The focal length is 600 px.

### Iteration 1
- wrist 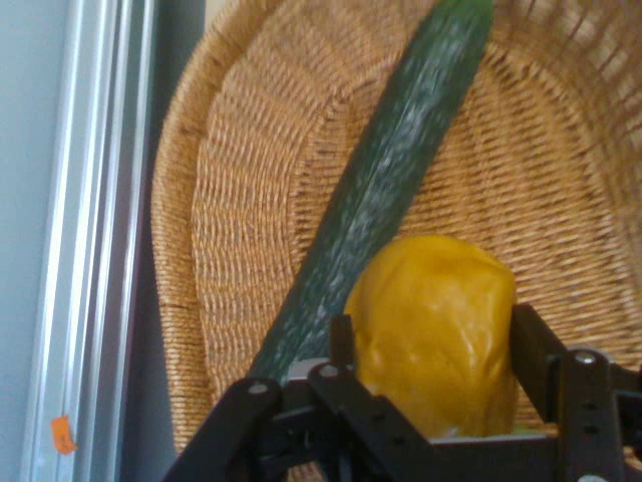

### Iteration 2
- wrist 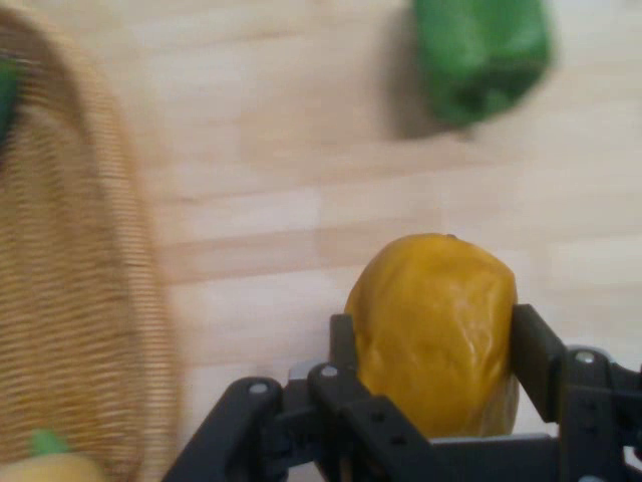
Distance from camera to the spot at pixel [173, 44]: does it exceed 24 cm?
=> yes
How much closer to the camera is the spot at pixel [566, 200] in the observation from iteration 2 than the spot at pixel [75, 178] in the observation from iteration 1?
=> 14.2 cm
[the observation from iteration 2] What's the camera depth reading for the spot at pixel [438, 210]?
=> 33.1 cm
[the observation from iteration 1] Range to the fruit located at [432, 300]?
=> 17.3 cm
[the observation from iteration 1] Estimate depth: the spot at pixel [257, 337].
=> 33.3 cm
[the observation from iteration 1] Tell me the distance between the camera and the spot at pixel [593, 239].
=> 28.8 cm
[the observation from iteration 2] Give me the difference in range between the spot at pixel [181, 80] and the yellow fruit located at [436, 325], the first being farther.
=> 20.1 cm
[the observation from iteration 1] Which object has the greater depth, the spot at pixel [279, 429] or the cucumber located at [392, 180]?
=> the cucumber located at [392, 180]
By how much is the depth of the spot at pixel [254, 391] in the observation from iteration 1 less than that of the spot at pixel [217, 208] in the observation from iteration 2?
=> 21.8 cm
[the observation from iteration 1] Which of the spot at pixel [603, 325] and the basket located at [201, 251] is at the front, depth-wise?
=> the spot at pixel [603, 325]
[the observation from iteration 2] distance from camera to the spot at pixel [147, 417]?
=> 31.4 cm
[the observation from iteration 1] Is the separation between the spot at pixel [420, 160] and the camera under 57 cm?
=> yes
